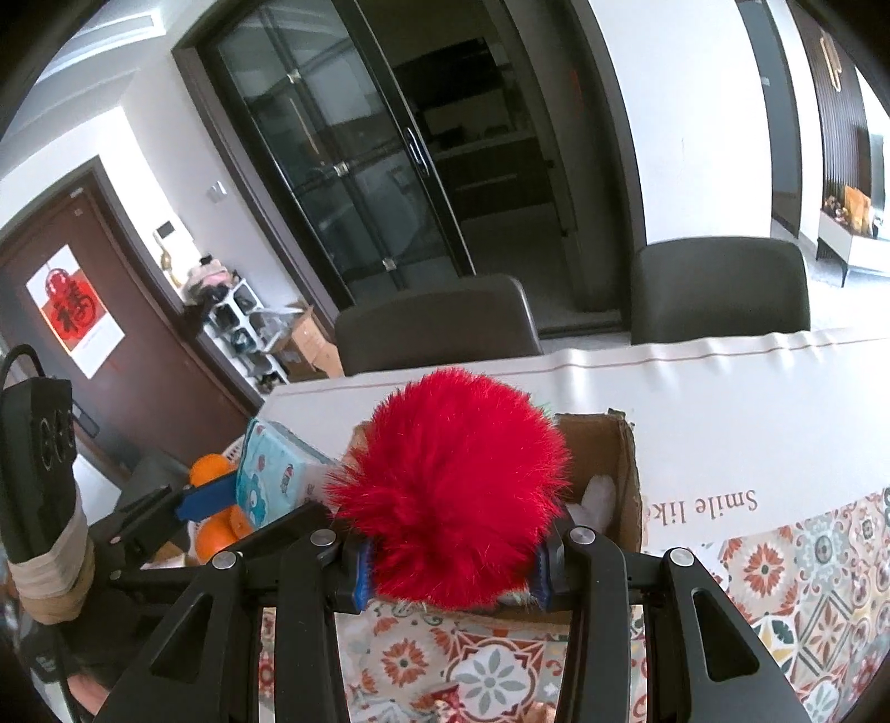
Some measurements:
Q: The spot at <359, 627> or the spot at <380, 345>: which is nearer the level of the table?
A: The spot at <359, 627>.
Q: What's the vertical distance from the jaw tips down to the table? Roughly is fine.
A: 24 cm.
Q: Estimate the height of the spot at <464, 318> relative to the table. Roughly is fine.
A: 7 cm.
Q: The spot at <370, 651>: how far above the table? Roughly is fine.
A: 0 cm.
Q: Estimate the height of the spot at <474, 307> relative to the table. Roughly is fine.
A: 8 cm.
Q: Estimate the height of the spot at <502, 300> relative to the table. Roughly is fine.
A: 8 cm.
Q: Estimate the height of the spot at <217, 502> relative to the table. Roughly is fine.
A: 25 cm.
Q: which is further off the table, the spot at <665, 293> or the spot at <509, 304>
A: The spot at <509, 304>.
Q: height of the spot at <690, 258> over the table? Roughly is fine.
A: 9 cm.
